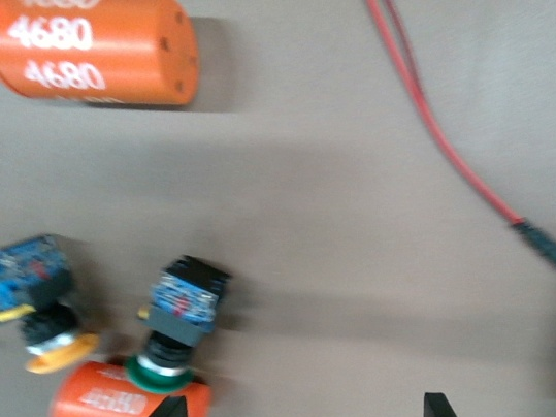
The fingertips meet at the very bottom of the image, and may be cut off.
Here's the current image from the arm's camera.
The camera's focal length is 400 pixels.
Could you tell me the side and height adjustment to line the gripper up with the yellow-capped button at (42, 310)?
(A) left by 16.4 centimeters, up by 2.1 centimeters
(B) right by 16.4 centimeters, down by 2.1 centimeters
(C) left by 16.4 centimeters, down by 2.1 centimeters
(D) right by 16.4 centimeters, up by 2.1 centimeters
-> (A)
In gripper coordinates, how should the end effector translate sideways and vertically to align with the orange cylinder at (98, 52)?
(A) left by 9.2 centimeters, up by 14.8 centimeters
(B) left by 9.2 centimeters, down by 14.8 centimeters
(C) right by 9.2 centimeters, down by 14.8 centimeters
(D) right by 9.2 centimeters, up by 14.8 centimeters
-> (A)
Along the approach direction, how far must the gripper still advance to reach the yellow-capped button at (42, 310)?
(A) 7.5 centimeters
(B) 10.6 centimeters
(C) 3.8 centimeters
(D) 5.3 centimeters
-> (A)
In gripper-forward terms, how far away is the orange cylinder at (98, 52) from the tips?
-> 2.1 centimeters
